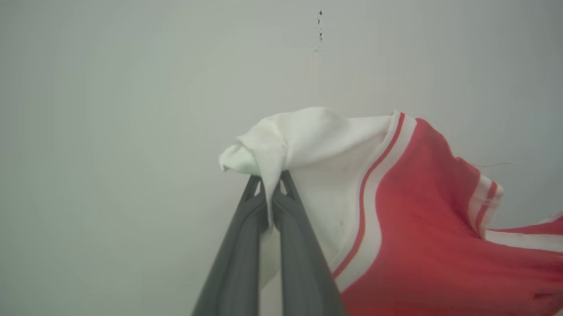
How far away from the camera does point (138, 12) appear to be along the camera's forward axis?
314 millimetres

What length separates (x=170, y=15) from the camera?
0.338m

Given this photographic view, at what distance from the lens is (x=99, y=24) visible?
0.999 ft

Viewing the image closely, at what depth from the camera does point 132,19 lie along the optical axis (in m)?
0.314

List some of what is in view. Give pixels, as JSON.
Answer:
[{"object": "garment", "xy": [417, 254]}]
